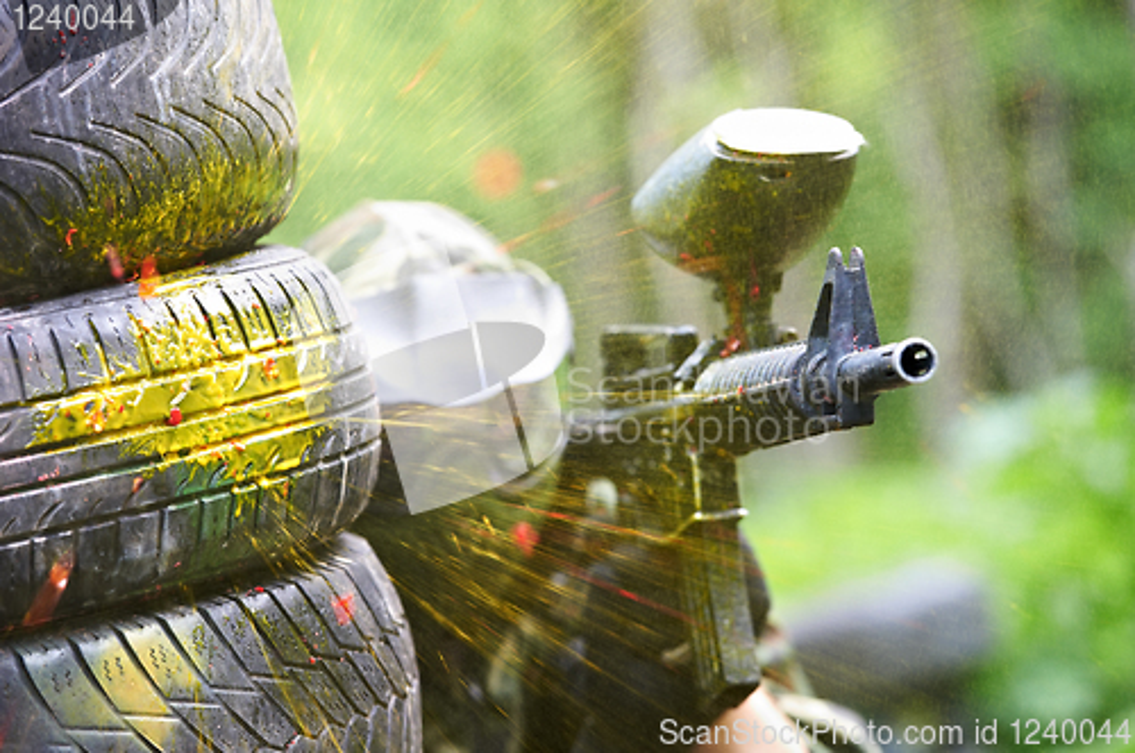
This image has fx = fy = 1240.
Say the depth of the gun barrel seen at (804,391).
I'd estimate 27.1 inches.
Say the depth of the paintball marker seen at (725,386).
I'd estimate 30.6 inches.
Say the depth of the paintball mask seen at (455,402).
I'd estimate 31.3 inches.
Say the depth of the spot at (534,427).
I'd estimate 32.8 inches.
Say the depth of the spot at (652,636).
I'd estimate 33.4 inches.
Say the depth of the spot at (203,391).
I'd estimate 22.5 inches.
